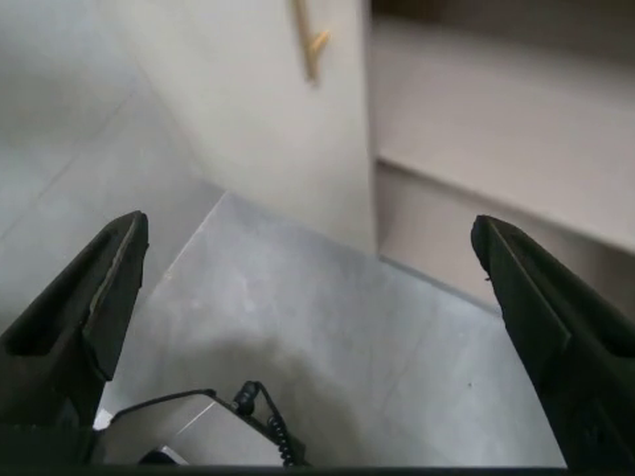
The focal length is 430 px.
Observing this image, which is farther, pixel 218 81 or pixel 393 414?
pixel 393 414

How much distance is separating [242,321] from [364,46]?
2.197ft

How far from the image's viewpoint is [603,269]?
0.717 meters

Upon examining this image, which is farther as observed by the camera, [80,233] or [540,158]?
[80,233]

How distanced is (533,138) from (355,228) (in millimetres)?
293

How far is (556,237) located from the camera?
0.749 m

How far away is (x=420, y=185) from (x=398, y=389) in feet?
1.235

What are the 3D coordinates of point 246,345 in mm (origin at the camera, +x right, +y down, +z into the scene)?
(-147, 222, 892)

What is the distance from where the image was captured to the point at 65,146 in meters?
0.649

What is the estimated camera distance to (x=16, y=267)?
65.9 centimetres

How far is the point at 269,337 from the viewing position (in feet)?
2.925

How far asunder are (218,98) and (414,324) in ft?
1.819

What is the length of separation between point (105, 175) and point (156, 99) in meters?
0.160

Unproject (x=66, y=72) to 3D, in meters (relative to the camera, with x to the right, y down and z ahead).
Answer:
(-0.360, -0.239, 0.595)

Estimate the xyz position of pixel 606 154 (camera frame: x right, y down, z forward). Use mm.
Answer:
(318, -93, 508)

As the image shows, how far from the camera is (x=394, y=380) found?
822 millimetres

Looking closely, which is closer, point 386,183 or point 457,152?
point 457,152

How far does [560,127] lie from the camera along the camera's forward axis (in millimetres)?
531

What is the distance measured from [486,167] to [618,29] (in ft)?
0.857

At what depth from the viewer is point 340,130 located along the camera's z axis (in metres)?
0.494

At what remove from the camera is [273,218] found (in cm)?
101.2
